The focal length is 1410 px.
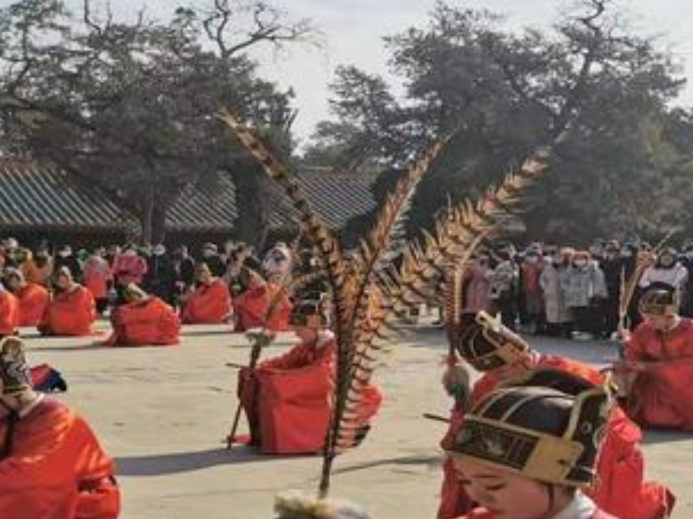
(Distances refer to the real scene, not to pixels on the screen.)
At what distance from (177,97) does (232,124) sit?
27326 millimetres

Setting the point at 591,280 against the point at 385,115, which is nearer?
the point at 591,280

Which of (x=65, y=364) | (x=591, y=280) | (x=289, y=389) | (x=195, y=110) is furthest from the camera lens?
(x=195, y=110)

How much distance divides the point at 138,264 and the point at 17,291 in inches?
234

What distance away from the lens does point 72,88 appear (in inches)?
1181

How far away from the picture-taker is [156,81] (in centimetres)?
2982

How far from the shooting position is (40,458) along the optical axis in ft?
18.5

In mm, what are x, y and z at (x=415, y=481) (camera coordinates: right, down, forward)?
(412, 1355, 8705)

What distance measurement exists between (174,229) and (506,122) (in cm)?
801

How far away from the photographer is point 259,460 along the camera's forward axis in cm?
957

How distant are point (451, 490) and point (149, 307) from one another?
46.8 ft

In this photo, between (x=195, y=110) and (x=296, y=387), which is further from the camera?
(x=195, y=110)

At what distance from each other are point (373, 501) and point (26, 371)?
275 cm

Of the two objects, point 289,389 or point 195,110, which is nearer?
point 289,389

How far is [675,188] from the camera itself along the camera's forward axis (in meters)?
34.9

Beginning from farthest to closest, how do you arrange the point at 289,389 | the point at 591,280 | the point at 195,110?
the point at 195,110 → the point at 591,280 → the point at 289,389

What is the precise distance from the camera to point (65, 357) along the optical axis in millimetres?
17684

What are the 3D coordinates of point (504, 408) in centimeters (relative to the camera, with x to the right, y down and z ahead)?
(35, 33, 319)

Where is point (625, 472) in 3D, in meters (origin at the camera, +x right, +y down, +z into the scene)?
(1.29, 0.99, 6.71)

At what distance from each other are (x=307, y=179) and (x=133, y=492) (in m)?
29.7

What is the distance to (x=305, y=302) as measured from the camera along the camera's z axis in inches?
413

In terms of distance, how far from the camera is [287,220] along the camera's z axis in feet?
111

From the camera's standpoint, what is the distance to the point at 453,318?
5.68 meters
